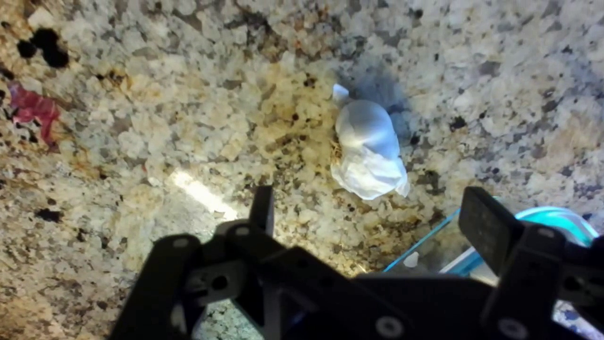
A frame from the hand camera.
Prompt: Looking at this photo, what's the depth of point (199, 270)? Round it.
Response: 11 cm

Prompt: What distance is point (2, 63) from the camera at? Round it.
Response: 21 cm

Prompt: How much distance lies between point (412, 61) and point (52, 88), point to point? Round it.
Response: 22 cm

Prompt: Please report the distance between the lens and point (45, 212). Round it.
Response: 25 cm

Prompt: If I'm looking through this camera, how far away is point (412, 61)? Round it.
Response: 21 cm

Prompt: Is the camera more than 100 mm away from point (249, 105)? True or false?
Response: True

